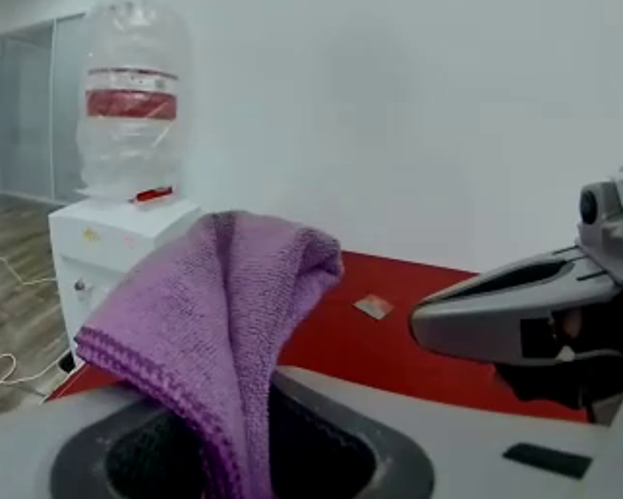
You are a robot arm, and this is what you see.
[INFO] viewer distance to the cloth at [229, 310] (inches): 3.8
[INFO] viewer distance to pixel [266, 84] (inches): 27.8
[INFO] viewer distance to pixel [244, 68] (inches): 27.1
